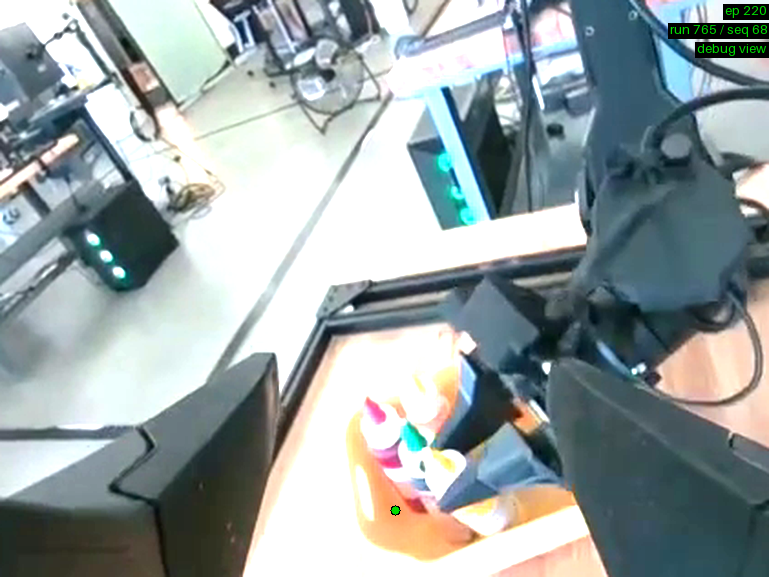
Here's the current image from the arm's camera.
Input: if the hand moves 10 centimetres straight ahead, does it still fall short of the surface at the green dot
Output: yes
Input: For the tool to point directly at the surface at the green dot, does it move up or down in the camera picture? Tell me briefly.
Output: Shift down.
